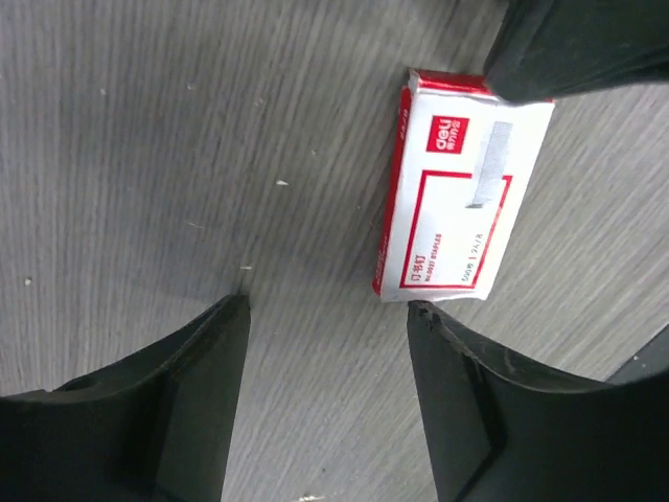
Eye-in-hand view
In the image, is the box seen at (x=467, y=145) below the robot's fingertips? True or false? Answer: false
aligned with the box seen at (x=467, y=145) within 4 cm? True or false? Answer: false
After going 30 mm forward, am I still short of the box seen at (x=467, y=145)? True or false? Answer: false
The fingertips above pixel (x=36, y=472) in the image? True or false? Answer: true
